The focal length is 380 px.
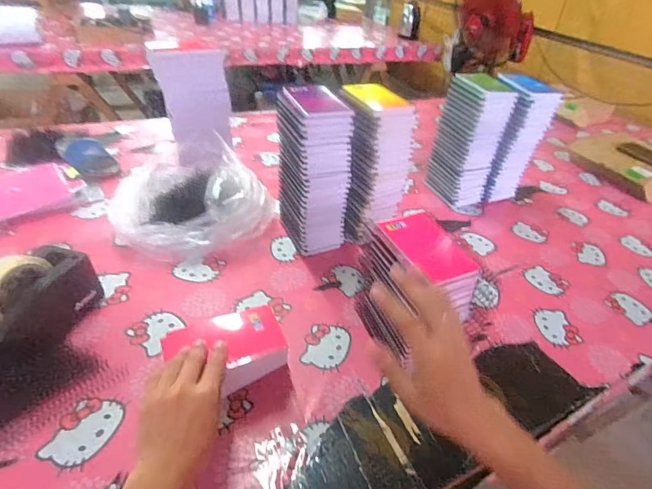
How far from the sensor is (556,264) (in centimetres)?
78.6

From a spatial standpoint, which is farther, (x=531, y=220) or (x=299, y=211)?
(x=531, y=220)

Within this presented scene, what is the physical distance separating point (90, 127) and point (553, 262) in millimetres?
1286

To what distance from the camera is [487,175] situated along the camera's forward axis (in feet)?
3.015

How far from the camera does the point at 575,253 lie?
828 millimetres

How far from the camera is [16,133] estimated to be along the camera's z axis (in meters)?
1.088

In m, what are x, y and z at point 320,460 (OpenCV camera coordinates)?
(-0.005, 0.265, 0.472)

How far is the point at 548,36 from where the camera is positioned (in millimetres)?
2252

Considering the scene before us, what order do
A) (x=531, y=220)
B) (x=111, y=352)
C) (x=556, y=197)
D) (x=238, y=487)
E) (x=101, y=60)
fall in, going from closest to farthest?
(x=238, y=487)
(x=111, y=352)
(x=531, y=220)
(x=556, y=197)
(x=101, y=60)

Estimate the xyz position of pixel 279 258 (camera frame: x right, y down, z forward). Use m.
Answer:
(-0.091, 0.028, 0.766)

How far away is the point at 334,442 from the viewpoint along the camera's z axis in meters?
0.492

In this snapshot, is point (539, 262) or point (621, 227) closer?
point (539, 262)

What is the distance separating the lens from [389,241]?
0.498 m

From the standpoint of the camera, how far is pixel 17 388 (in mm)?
522

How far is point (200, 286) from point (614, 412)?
1.463 metres

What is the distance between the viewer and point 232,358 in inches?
19.10

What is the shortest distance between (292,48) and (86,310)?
204.1cm

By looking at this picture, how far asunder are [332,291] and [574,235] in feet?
2.131

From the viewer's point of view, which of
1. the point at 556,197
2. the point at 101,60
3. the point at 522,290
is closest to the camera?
the point at 522,290

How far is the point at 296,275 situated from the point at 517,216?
591 millimetres

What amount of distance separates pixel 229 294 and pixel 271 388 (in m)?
0.203

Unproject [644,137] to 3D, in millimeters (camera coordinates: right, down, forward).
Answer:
(1295, -434, 1450)
